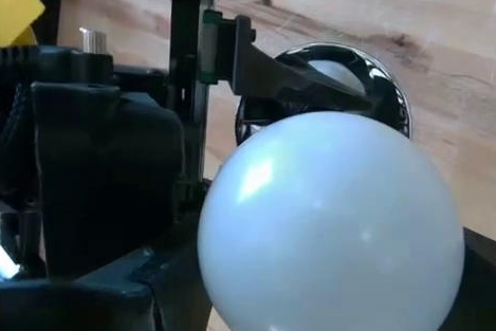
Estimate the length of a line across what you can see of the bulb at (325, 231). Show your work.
Physical size ≈ 5.8 cm
Endpoints: (199, 231), (461, 231)
Apparent size = 461 - 199 = 262 px
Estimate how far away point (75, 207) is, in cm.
8.1
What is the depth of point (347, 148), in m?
0.07
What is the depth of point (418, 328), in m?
0.07
